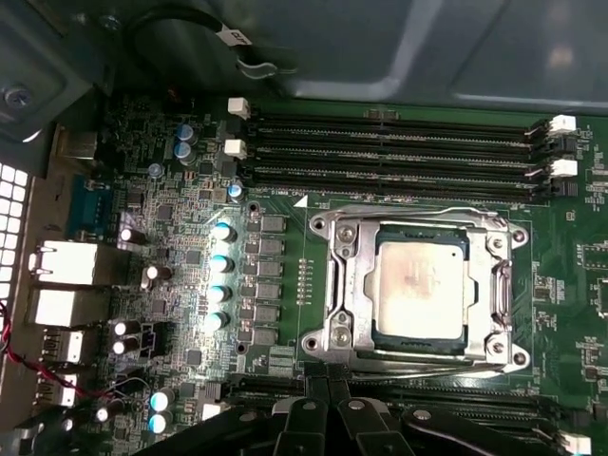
What distance separates the green motherboard seen at 276,381 from the camera in centimeters? 16.8
Which is nearer to the camera, would you say: the surface at 382,91 or the surface at 15,375? surface at 15,375
What depth does the camera see the surface at 129,124 at in centimeters? 19.0
Give me the range from the camera to the surface at 461,333. (in centimeters) 16.5
does the camera sit more than 20 cm from the surface at 496,357
Write 1 for yes and 0 for no. 0
How far is the green motherboard seen at 276,381 located from the surface at 382,91 in centimeters? 14.5
does the camera sit more than 8 cm from the surface at 88,266
Write 1 for yes and 0 for no. 1
